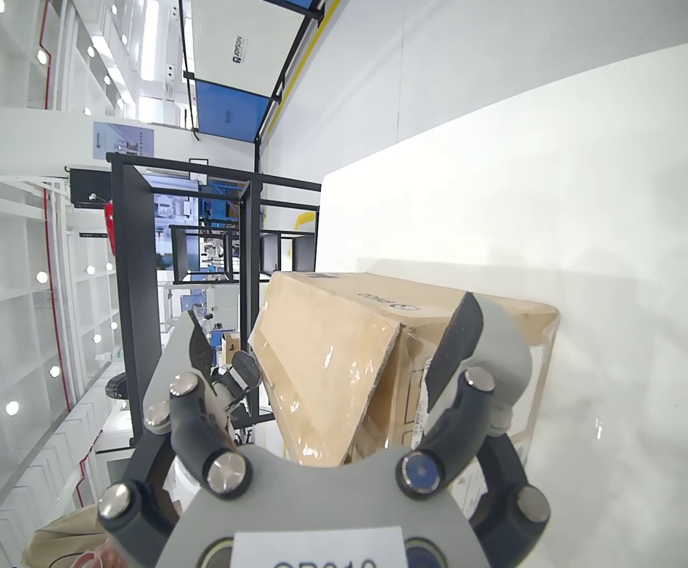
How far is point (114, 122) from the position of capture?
10.756 ft

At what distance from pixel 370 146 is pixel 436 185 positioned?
1387mm

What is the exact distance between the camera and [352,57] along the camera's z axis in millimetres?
1703

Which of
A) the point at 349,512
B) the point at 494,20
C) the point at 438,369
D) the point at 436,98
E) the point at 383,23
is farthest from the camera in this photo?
the point at 383,23

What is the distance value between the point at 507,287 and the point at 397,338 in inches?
6.65

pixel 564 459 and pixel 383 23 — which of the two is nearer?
pixel 564 459

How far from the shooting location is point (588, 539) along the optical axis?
0.551 ft

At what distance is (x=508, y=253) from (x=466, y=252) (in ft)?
0.156

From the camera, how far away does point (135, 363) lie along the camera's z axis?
68.8 cm

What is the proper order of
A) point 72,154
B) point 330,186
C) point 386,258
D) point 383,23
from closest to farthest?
point 386,258 → point 330,186 → point 383,23 → point 72,154

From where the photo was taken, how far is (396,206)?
1.291 ft

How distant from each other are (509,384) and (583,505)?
22.1 centimetres

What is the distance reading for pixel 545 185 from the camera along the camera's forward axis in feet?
0.676

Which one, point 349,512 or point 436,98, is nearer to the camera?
point 349,512

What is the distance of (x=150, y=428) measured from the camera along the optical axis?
0.075 metres

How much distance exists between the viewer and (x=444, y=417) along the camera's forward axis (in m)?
0.069

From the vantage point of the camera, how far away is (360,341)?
0.529 feet

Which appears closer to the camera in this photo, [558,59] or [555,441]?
[555,441]

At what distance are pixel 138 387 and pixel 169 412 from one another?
83.6 cm

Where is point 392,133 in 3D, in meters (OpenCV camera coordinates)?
(0.312, -0.802, 1.338)

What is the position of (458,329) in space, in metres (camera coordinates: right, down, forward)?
(0.044, 0.017, 0.091)

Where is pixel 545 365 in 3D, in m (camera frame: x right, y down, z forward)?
(0.174, 0.067, 0.203)

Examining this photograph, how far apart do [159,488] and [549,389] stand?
267mm
